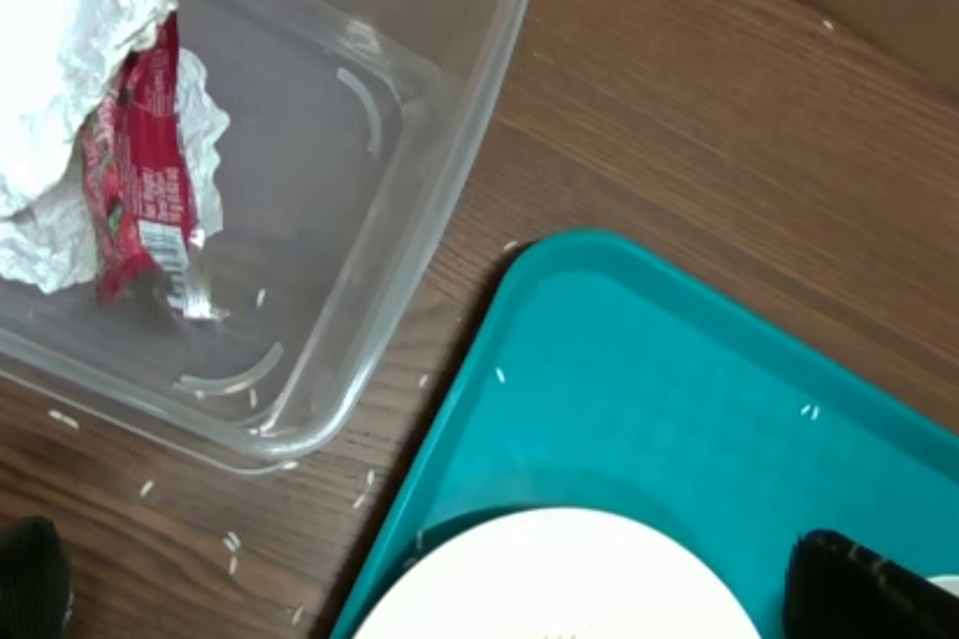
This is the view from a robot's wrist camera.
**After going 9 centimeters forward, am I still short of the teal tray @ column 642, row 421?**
yep

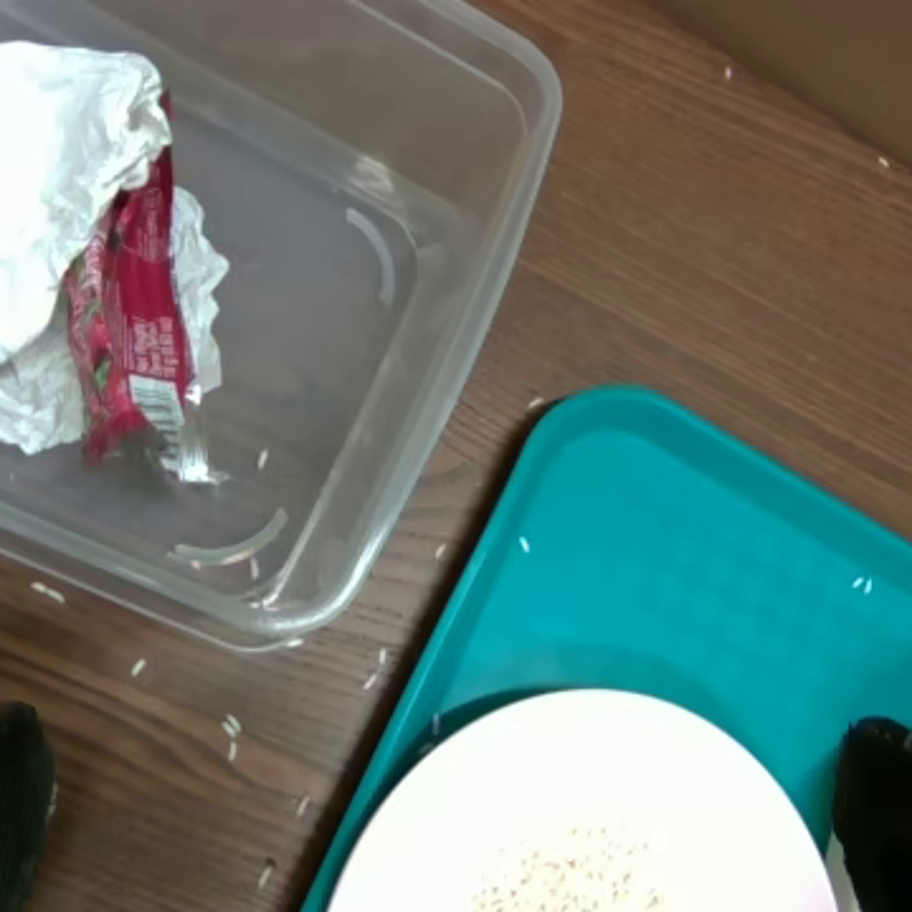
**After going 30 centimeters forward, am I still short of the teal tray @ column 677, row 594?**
nope

